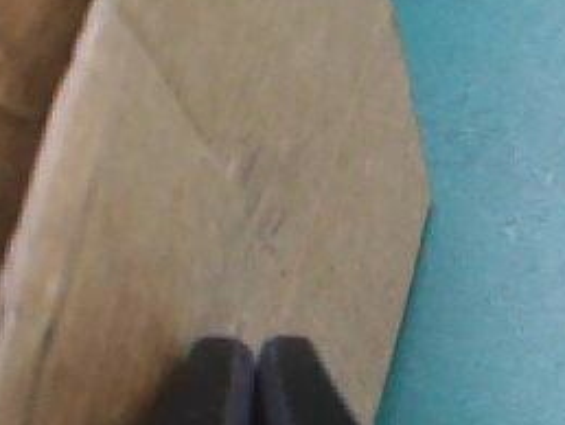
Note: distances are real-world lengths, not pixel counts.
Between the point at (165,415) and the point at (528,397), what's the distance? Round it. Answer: 17 cm
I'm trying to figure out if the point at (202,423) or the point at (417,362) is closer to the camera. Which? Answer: the point at (202,423)
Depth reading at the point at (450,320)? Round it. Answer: 27 cm
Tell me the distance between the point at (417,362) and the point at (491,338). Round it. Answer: 2 cm
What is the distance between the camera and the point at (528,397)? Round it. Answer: 26 cm
